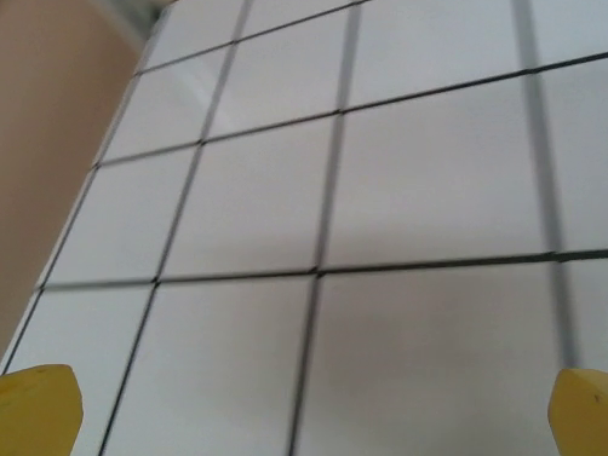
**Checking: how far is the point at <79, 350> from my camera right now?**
27.1 centimeters

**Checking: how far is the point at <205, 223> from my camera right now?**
27.8 centimeters

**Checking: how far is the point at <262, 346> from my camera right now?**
21.9 centimeters

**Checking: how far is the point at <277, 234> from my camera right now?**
24.9 centimeters

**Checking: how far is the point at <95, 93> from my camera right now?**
44.1 centimeters

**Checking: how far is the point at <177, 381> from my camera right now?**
23.0 centimeters

